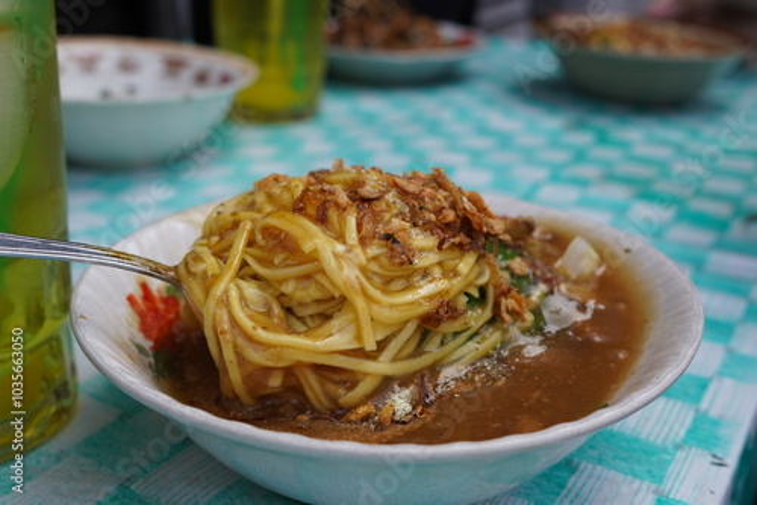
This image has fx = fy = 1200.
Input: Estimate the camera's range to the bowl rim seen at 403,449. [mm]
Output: 355 mm
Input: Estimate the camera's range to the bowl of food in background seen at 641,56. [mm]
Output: 888 mm
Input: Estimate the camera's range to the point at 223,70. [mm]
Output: 779 mm
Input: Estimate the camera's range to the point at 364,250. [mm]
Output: 413 mm
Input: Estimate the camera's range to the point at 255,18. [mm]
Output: 837 mm
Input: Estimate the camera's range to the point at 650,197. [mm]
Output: 723 mm
